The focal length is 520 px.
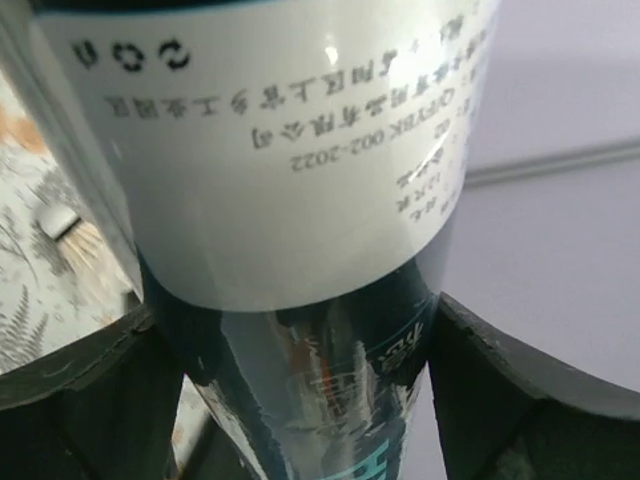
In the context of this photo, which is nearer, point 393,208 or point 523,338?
point 393,208

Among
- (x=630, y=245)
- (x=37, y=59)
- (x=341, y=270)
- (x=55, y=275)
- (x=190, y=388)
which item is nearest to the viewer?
(x=37, y=59)

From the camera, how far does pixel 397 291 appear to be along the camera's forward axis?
0.096 m

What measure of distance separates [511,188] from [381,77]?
101.9cm

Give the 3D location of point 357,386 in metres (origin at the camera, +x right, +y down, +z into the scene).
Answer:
(0.008, 0.031, 0.111)

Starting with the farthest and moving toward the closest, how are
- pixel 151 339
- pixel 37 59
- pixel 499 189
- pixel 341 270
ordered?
1. pixel 499 189
2. pixel 151 339
3. pixel 341 270
4. pixel 37 59

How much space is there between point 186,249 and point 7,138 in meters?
0.379

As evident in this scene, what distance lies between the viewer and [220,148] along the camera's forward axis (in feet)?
0.212

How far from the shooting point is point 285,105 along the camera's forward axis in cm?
6.2

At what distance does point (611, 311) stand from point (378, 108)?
0.918m

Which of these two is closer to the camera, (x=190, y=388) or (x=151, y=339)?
(x=151, y=339)

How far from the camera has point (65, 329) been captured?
1.333ft

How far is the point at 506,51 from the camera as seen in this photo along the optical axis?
2.476 ft

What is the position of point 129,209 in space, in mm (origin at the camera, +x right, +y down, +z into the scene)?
(-28, -5, 77)

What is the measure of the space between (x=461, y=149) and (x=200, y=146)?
43mm

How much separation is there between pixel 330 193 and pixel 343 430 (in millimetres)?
72

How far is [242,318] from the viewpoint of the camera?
90mm

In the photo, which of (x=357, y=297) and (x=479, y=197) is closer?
(x=357, y=297)

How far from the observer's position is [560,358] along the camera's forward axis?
0.851 metres

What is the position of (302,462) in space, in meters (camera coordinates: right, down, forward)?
(-0.005, 0.057, 0.134)

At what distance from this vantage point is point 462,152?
0.087 meters

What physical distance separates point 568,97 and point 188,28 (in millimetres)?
903

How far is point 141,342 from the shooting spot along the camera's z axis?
0.336 ft
